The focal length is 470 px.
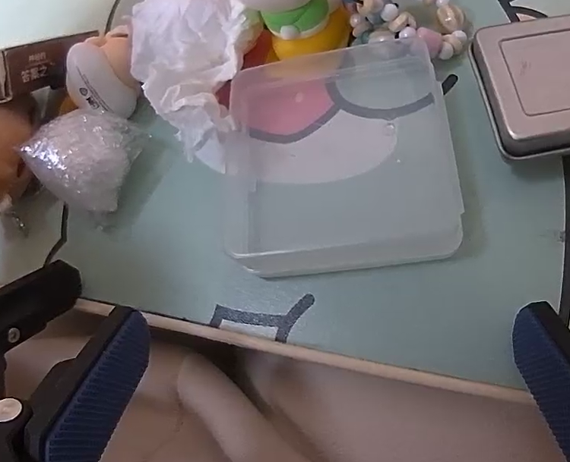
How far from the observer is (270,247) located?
0.461ft

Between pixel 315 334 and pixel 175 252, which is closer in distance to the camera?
pixel 315 334

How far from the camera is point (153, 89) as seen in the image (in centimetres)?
13.5

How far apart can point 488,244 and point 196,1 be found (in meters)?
0.115

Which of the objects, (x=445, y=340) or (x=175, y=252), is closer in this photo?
(x=445, y=340)

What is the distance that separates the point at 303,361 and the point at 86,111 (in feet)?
0.371

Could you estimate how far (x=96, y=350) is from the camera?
0.306ft

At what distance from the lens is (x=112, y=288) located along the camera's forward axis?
156mm

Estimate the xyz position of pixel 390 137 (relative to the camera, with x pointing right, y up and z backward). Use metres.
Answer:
(0.032, 0.028, -0.136)

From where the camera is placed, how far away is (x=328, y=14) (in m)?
0.140

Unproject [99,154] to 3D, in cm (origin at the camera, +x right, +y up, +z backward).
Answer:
(-6.3, 2.4, -14.9)

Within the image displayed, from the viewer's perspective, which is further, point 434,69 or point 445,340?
point 434,69

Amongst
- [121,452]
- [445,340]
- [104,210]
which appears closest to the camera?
[445,340]

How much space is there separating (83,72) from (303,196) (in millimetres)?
91

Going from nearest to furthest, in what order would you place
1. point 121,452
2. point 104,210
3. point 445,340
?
point 445,340 → point 121,452 → point 104,210

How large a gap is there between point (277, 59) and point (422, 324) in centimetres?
9.9

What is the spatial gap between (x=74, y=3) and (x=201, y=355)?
0.209m

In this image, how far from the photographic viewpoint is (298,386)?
130 mm

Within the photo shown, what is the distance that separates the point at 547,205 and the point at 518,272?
2.1 cm

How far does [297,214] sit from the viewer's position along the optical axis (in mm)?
141

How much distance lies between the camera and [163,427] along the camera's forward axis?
140 mm

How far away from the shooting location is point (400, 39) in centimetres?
13.5

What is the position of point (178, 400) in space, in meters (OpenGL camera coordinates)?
(-0.035, -0.055, -0.141)
